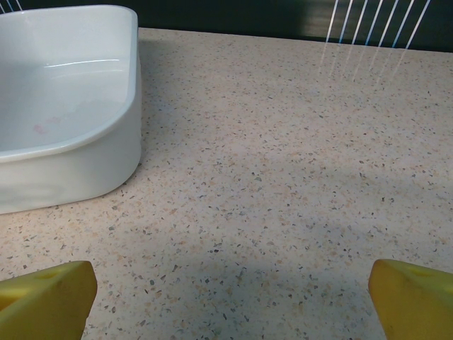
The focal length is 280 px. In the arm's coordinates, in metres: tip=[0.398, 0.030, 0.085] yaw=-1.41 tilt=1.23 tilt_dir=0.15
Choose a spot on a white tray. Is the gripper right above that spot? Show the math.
White tray: pixel (71, 92)
Where the gripper would land: (228, 335)
Offset right in the picture ≈ -0.168 m
Offset up in the picture ≈ 0.231 m
Picture right, in the arm's axes = (cos(yaw), sin(yaw)) = (cos(-1.41), sin(-1.41)) = (0.160, -0.987)
Picture up, in the arm's axes = (-sin(yaw), cos(yaw)) = (0.987, 0.160)
Move = offset right * picture right + offset up * picture up = -0.168 * (0.160, -0.987) + 0.231 * (0.987, 0.160) = (0.201, 0.203) m
New position = tip + move = (0.398, 0.030) + (0.201, 0.203) = (0.599, 0.233) m
Length of the move = sqrt(0.201^2 + 0.203^2) = 0.286 m
Lined up (within 0.02 m)? 0.286 >= 0.02, so no
